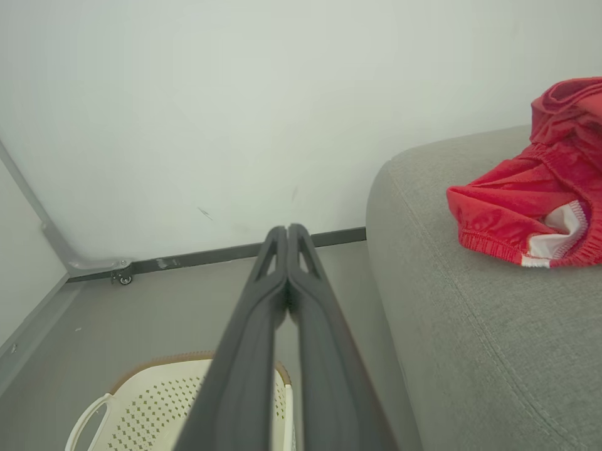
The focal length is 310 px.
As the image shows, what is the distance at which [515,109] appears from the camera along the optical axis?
0.756 m

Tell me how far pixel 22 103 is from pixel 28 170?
0.193 metres

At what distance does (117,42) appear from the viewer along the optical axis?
649 mm

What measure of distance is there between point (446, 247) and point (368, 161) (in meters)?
0.507

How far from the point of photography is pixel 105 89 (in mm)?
700

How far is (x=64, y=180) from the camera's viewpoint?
82.1cm

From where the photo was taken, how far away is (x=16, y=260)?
75.9cm

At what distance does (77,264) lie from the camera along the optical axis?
3.030 feet

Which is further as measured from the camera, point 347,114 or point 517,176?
point 347,114

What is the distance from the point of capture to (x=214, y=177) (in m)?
0.831

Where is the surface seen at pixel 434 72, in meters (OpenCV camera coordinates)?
(0.292, -0.337, 0.708)

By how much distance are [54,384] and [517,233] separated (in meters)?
0.944

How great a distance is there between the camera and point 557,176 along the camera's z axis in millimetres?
291

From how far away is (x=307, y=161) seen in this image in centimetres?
81.4

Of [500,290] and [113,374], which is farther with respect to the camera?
[113,374]

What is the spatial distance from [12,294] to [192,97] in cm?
70.5

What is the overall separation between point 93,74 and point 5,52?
0.220 metres

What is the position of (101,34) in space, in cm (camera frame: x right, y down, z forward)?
(-44.3, -42.9, 63.8)

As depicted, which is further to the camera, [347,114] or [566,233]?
[347,114]

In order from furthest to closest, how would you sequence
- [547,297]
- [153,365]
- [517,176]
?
[153,365] → [517,176] → [547,297]

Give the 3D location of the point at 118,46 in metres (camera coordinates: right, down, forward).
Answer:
(-0.410, -0.406, 0.653)

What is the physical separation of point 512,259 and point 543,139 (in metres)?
0.135

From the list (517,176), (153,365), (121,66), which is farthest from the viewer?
(121,66)
